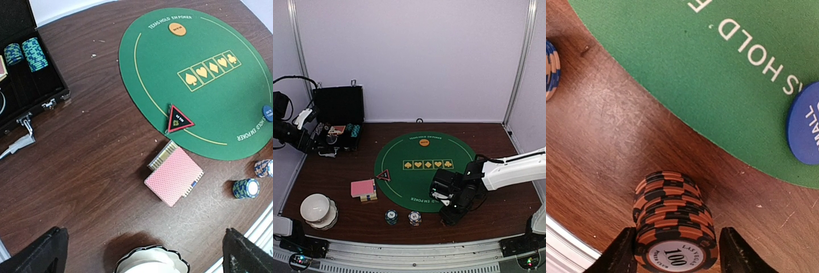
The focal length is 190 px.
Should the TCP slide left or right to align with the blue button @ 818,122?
Right.
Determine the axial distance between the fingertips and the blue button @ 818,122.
2.0 centimeters.
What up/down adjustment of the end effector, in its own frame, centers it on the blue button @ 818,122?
Up 5.9 centimeters.
